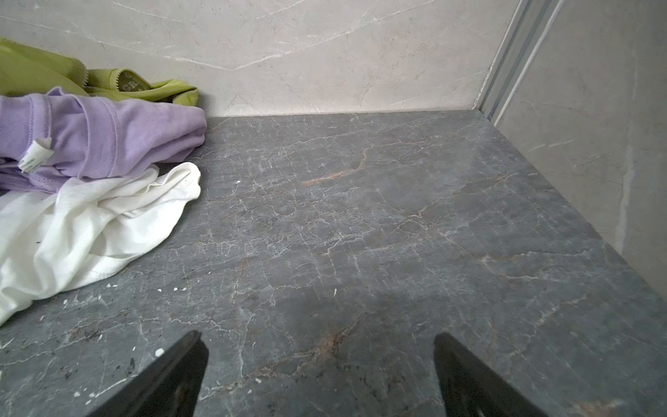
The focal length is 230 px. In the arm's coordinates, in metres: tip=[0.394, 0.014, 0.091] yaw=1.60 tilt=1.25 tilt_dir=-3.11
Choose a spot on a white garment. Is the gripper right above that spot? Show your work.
White garment: pixel (73, 235)
Where the gripper would land: (319, 386)
Gap right in the picture ≈ -0.204 m
Gap up in the picture ≈ 0.094 m
Picture right, in the arm's axes = (cos(yaw), sin(yaw)) = (cos(1.60), sin(1.60)) = (-0.029, 1.000)
Picture up, in the arm's axes = (-sin(yaw), cos(yaw)) = (-1.000, -0.029)
Move = gap right * picture right + gap up * picture up = -0.204 * (-0.029, 1.000) + 0.094 * (-1.000, -0.029) = (-0.088, -0.207) m
Target = tip + move = (0.394, 0.014) + (-0.088, -0.207) = (0.306, -0.193) m
Distance to move = sqrt((-0.088)^2 + (-0.207)^2) = 0.225 m
Lined up (within 0.02 m)? 0.225 >= 0.02, so no
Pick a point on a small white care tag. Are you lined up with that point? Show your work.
Small white care tag: pixel (42, 149)
Where the gripper would land: (319, 386)
Gap right in the picture ≈ -0.217 m
Gap up in the picture ≈ 0.133 m
Picture right, in the arm's axes = (cos(yaw), sin(yaw)) = (cos(1.60), sin(1.60)) = (-0.029, 1.000)
Picture up, in the arm's axes = (-sin(yaw), cos(yaw)) = (-1.000, -0.029)
Move = gap right * picture right + gap up * picture up = -0.217 * (-0.029, 1.000) + 0.133 * (-1.000, -0.029) = (-0.127, -0.221) m
Target = tip + move = (0.394, 0.014) + (-0.127, -0.221) = (0.267, -0.207) m
Distance to move = sqrt((-0.127)^2 + (-0.221)^2) = 0.255 m
Lined up (within 0.02 m)? 0.255 >= 0.02, so no
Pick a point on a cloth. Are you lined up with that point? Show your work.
Cloth: pixel (109, 138)
Where the gripper would land: (319, 386)
Gap right in the picture ≈ -0.197 m
Gap up in the picture ≈ 0.173 m
Picture right, in the arm's axes = (cos(yaw), sin(yaw)) = (cos(1.60), sin(1.60)) = (-0.029, 1.000)
Picture up, in the arm's axes = (-sin(yaw), cos(yaw)) = (-1.000, -0.029)
Move = gap right * picture right + gap up * picture up = -0.197 * (-0.029, 1.000) + 0.173 * (-1.000, -0.029) = (-0.167, -0.202) m
Target = tip + move = (0.394, 0.014) + (-0.167, -0.202) = (0.227, -0.188) m
Distance to move = sqrt((-0.167)^2 + (-0.202)^2) = 0.262 m
Lined up (within 0.02 m)? 0.262 >= 0.02, so no
